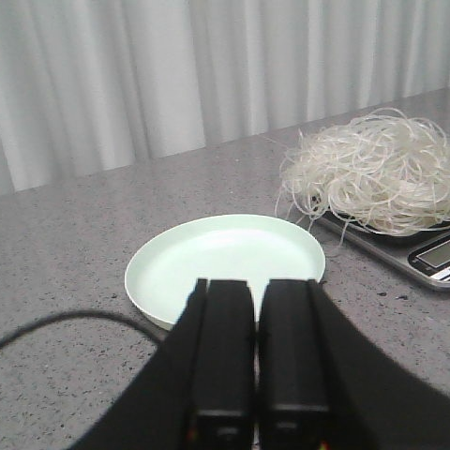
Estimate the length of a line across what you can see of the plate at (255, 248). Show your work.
True size ≈ 18.4 cm
Edges: (124, 281), (323, 255)
Size in pixels = √((323 − 124)² + (281 − 255)²) = 201 px
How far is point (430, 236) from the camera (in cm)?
43.8
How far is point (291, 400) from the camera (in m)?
0.08
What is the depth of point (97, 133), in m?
0.72
